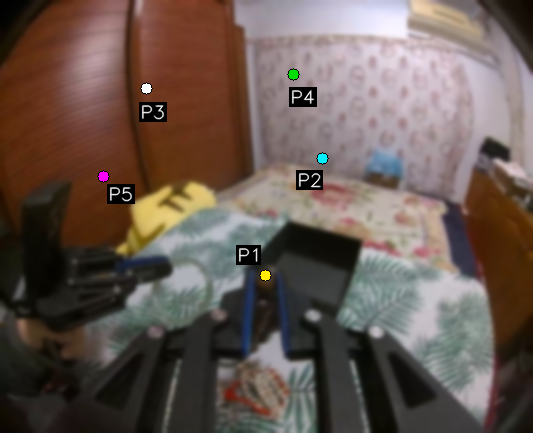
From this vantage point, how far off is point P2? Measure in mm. 2039
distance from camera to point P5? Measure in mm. 650
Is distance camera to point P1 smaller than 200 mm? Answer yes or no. yes
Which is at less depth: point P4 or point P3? point P3
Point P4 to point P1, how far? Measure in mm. 2249
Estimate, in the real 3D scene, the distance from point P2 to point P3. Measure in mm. 1797
